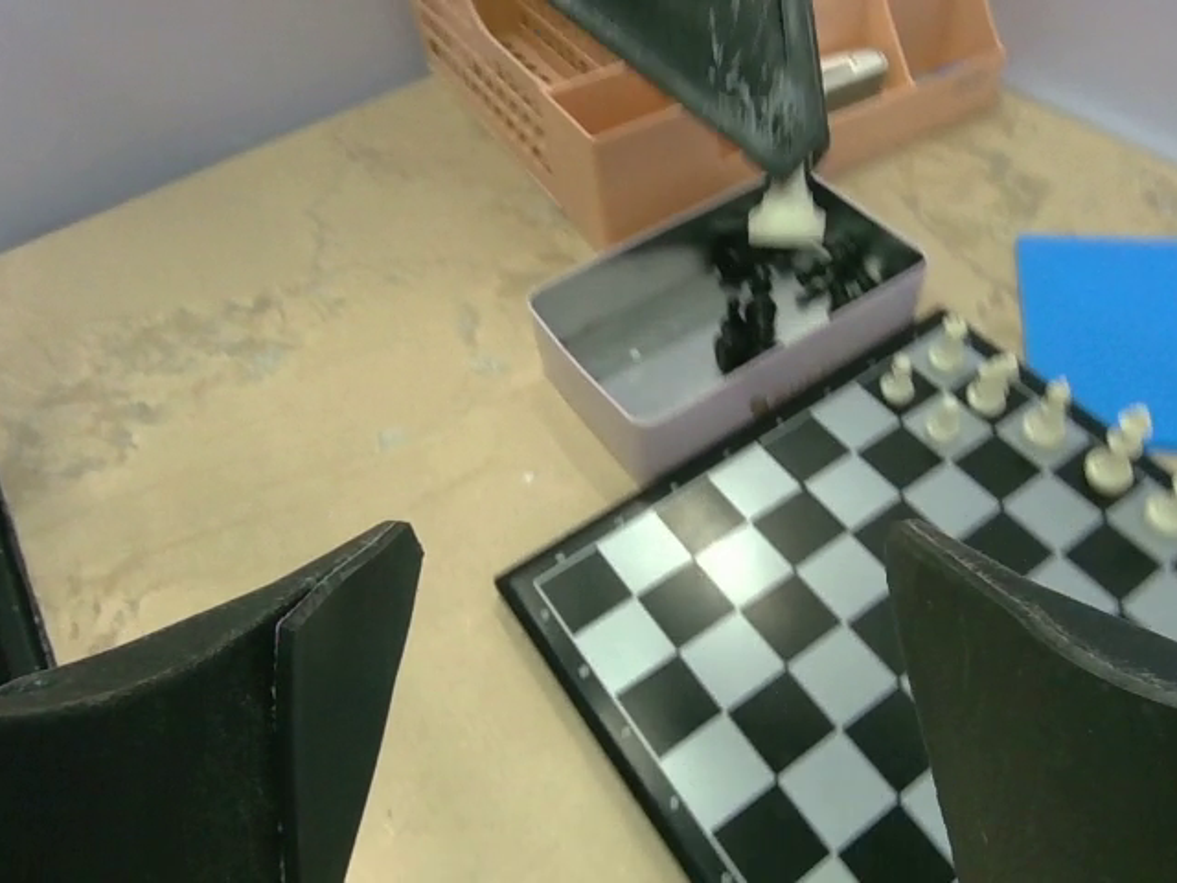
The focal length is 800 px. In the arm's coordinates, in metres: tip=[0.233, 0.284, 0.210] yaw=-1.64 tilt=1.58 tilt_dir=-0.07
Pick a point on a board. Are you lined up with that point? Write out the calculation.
Board: at (705, 611)
Spot straight below the gripper: (697, 814)
Error right in the picture ~ 0.005 m
Error up in the picture ~ 0.082 m
Picture right, in the arm's axes = (cos(yaw), sin(yaw)) = (cos(-1.64), sin(-1.64)) = (-0.069, -0.998)
Picture up, in the arm's axes = (-sin(yaw), cos(yaw)) = (0.998, -0.069)
Move = error right * picture right + error up * picture up = 0.005 * (-0.069, -0.998) + 0.082 * (0.998, -0.069) = (0.081, -0.011) m
Target = tip + move = (0.233, 0.284) + (0.081, -0.011) = (0.314, 0.273) m
Distance to move = sqrt(0.081**2 + (-0.011)**2) = 0.082 m
Lined up (within 0.02 m)? 0.082 >= 0.02, so no
